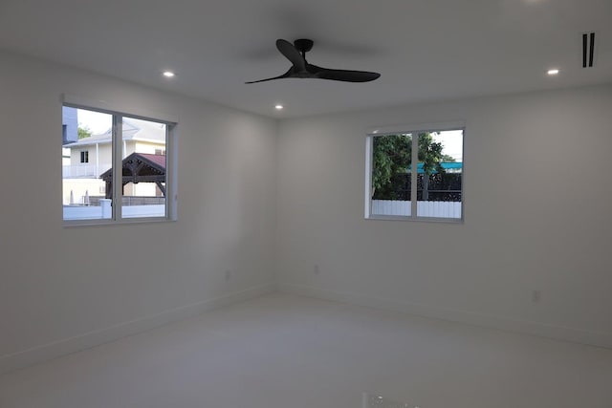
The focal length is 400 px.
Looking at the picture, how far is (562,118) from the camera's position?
3930 mm

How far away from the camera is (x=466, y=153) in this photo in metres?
4.42

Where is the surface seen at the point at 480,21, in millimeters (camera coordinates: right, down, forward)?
(1059, -1109, 2449)

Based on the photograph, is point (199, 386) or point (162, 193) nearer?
point (199, 386)

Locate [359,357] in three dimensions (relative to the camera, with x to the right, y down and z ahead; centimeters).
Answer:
(45, 131, 344)

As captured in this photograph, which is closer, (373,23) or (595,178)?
(373,23)

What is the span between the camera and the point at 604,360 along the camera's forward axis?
3.45 m

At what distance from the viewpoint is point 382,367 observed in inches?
127

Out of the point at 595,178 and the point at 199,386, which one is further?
the point at 595,178

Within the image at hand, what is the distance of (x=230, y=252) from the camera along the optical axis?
504 centimetres

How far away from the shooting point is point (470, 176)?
439 centimetres

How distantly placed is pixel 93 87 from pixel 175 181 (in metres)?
1.22

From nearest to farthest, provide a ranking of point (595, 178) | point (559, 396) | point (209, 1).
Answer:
point (209, 1), point (559, 396), point (595, 178)

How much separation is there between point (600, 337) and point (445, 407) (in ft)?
7.17

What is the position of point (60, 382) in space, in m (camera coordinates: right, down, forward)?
(-1.76, 1.28, 2.90)

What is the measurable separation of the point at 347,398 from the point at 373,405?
18cm

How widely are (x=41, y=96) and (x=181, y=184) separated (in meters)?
1.53

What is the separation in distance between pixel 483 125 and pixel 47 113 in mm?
4128

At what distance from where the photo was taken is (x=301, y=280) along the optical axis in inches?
219

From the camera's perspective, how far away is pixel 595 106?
12.4 feet

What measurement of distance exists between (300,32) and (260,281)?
3.63 metres

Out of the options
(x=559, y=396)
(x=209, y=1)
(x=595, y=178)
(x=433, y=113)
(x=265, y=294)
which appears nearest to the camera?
(x=209, y=1)

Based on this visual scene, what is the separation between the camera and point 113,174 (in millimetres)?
3885
